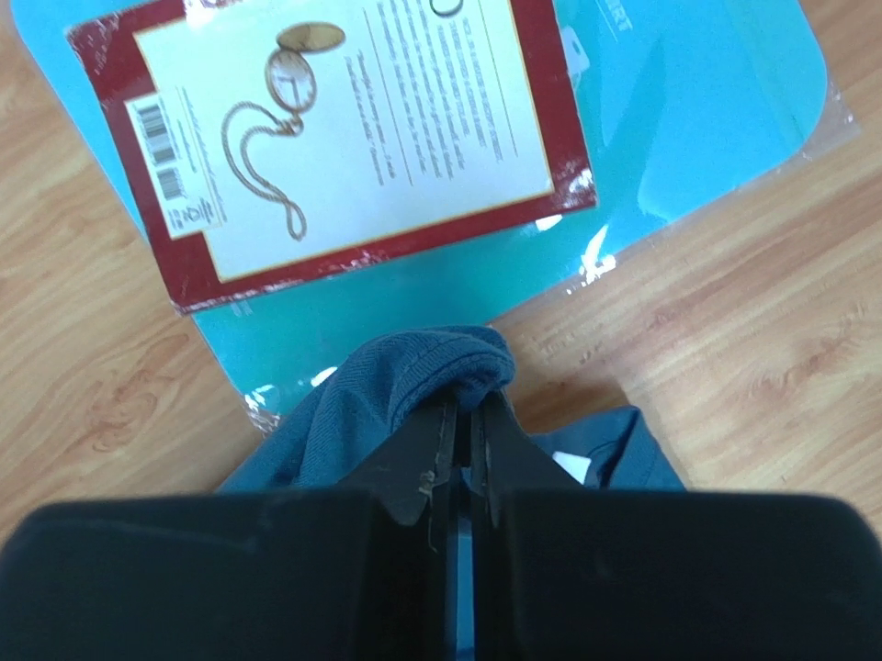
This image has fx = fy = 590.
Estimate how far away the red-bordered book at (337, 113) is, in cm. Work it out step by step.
Physical span ≈ 19.6 cm
Edges: (125, 169), (563, 54)
Span in the image = √((563 - 125)² + (169 - 54)²) = 453 px
Depth = focal length · physical span / span in the image = 590 · 19.6 / 453 = 25.5 cm
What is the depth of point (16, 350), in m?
0.30
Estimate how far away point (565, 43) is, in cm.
25.3
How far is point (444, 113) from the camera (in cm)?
24.7
